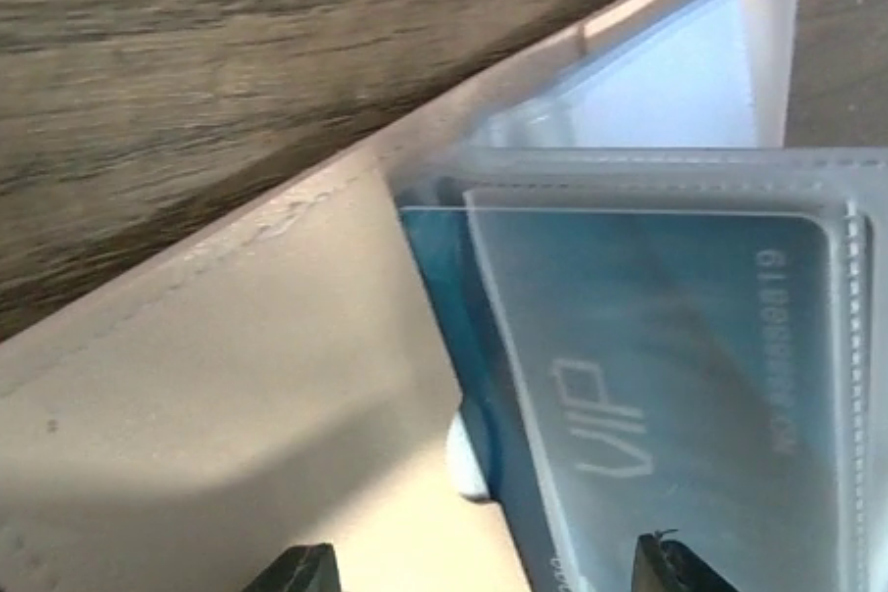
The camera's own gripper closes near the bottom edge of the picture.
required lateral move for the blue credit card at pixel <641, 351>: Right
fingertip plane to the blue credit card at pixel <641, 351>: 0.3 inches
